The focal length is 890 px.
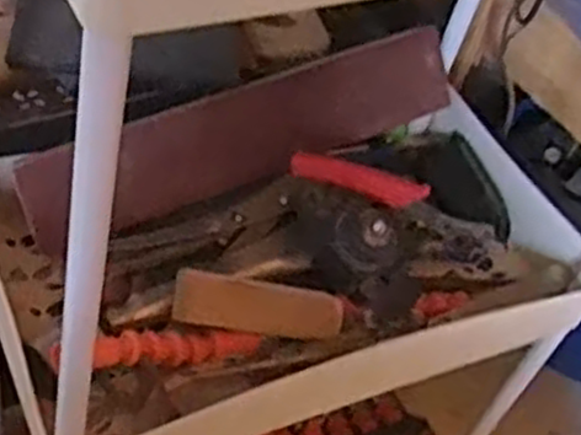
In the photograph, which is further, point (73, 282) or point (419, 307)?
point (419, 307)

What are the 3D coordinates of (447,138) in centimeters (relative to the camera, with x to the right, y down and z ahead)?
(10.1, -5.2, 59.1)

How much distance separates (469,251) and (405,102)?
94 millimetres

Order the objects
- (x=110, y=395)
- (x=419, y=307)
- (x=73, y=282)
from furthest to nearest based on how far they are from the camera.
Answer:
(x=419, y=307) → (x=110, y=395) → (x=73, y=282)

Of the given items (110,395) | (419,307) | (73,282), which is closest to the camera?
(73,282)

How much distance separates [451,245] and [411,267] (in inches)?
1.17

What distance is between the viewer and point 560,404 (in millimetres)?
795

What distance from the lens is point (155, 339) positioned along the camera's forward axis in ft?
1.422

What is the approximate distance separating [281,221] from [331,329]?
67 millimetres

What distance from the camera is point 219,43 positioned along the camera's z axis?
500 mm

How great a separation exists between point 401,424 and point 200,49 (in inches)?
12.85

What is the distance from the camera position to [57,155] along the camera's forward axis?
45.9cm

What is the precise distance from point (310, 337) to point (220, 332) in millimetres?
49

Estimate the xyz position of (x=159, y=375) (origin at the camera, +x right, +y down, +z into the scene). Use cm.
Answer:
(-6.5, 7.9, 43.8)

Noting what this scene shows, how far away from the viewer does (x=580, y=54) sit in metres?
0.630

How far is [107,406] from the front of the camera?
0.433 meters

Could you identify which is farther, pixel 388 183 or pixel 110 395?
pixel 388 183

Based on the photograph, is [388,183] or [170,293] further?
[388,183]

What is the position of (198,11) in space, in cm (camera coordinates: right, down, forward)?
(-2.2, -5.0, 21.2)

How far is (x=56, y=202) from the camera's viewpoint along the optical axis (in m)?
0.466

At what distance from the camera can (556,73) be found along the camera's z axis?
643 millimetres

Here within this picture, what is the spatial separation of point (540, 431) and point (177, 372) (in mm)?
449

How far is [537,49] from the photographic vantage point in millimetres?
645
